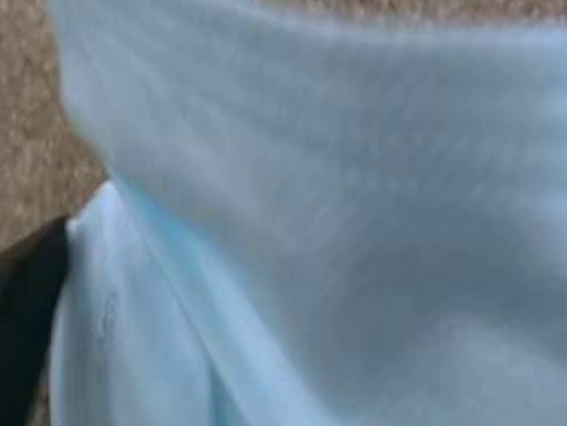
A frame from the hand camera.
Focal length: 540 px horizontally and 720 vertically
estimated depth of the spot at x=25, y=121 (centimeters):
12
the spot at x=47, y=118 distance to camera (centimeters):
13
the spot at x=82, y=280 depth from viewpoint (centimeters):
12
